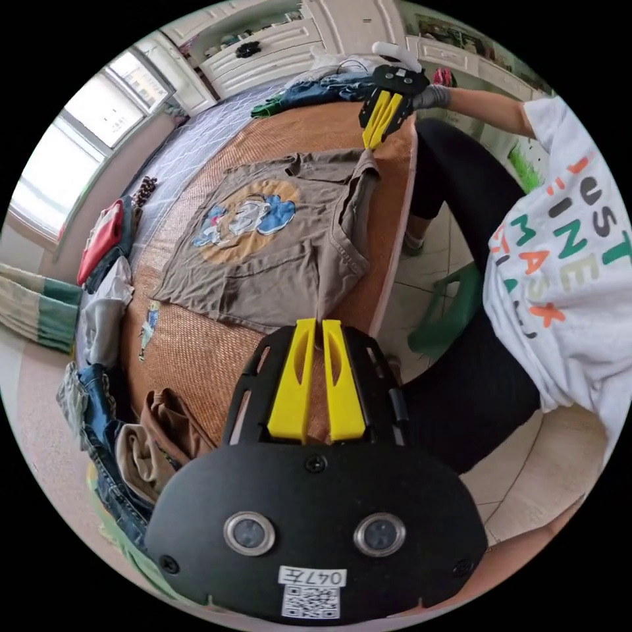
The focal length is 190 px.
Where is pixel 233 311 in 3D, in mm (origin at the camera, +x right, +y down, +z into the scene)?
(-160, -19, 330)

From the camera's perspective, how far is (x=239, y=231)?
0.379 m

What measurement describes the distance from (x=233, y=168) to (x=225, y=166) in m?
0.081

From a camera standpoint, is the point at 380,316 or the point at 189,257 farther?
the point at 189,257

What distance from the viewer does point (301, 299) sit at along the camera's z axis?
0.303m

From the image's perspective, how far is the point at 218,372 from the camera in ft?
1.033

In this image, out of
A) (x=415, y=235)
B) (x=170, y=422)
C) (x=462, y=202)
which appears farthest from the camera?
(x=415, y=235)

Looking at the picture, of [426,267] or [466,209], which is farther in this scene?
[426,267]

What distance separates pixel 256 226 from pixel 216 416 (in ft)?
1.319

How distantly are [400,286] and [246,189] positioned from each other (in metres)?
0.899

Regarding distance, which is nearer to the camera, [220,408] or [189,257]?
[220,408]

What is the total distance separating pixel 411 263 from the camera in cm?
99.8

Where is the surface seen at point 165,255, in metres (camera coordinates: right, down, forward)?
(-0.497, -0.214, 0.460)

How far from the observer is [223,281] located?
0.346 m

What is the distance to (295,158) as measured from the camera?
0.388 meters

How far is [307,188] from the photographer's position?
36.2cm

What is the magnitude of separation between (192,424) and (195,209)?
64.6 centimetres

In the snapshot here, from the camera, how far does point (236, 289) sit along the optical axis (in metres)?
0.338

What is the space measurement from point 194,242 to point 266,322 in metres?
0.366

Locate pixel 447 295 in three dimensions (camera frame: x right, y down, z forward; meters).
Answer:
(0.735, -0.149, 0.900)

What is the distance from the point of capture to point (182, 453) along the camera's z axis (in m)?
0.251

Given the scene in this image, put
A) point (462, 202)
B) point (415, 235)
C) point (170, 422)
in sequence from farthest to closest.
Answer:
1. point (415, 235)
2. point (462, 202)
3. point (170, 422)

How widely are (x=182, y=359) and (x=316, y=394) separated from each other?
1.024 ft
